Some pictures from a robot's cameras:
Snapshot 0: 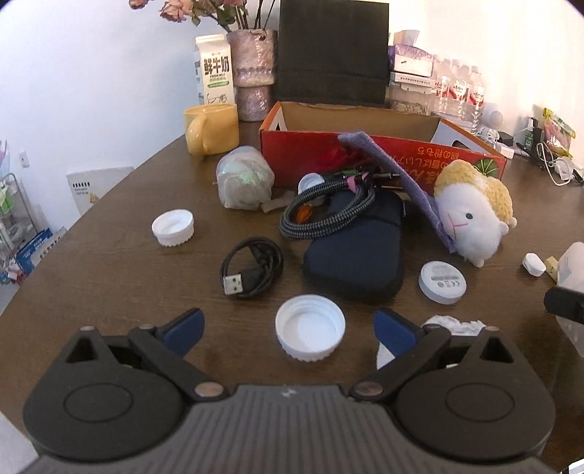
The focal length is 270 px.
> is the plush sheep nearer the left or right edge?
right
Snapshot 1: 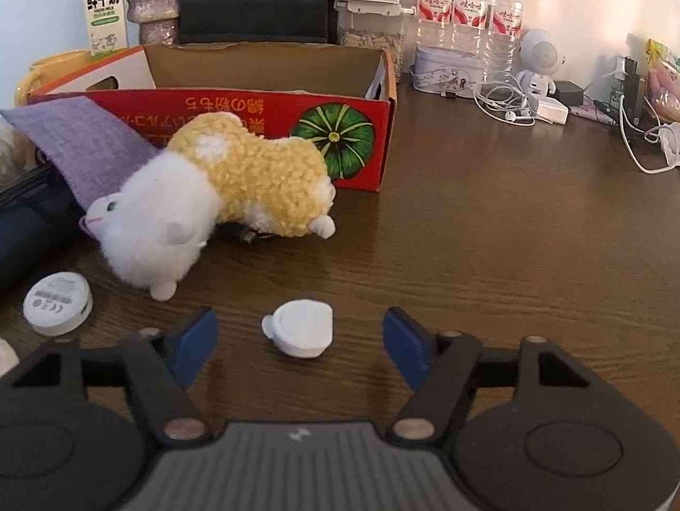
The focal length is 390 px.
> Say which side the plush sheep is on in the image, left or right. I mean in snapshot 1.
left
